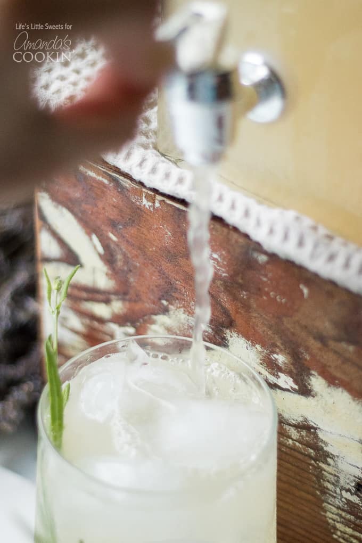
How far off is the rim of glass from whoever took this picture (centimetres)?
32.8
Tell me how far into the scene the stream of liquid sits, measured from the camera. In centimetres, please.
37.2
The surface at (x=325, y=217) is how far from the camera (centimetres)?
34.5
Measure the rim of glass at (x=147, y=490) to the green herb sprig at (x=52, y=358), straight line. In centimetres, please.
6.3
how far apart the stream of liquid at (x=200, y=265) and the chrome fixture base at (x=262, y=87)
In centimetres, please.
7.8
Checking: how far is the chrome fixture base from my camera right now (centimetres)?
33.0
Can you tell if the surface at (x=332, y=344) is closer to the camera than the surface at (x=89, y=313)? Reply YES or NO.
YES
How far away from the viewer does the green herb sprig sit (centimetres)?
35.4
